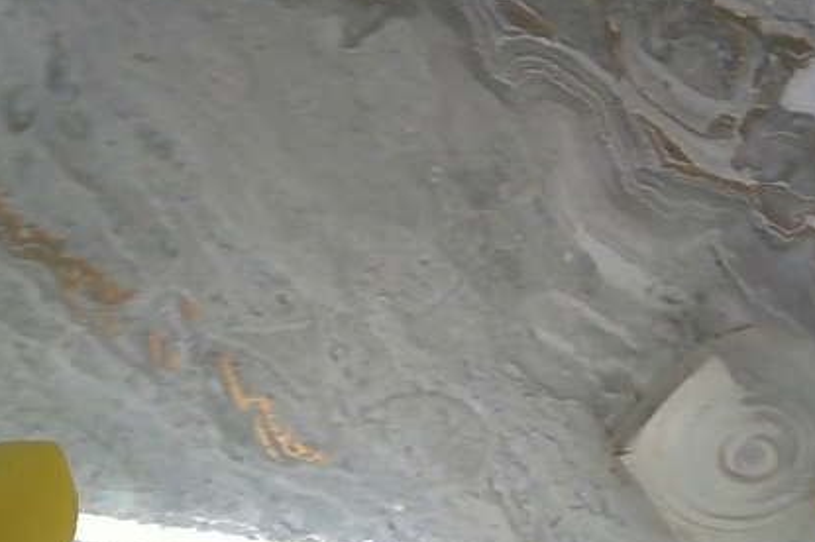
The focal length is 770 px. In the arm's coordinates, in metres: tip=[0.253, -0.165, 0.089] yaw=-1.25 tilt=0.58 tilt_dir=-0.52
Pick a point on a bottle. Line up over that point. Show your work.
Bottle: at (747, 460)
Where the gripper would land: (295, 341)
Gap right in the image: about 0.090 m
Gap up in the image: about -0.029 m
Image right, in the arm's axes = (cos(yaw), sin(yaw)) = (cos(-1.25), sin(-1.25)) = (0.315, -0.949)
Image up, in the arm's axes = (-sin(yaw), cos(yaw)) = (0.949, 0.315)
Move = gap right * image right + gap up * image up = 0.090 * (0.315, -0.949) + (-0.029) * (0.949, 0.315) = (0.001, -0.095) m
Goal = tip + move = (0.253, -0.165) + (0.001, -0.095) = (0.254, -0.260) m
Length of the move = sqrt(0.001^2 + (-0.095)^2) = 0.095 m
Lined up before the move (within 0.02 m)? 0.095 >= 0.02, so no
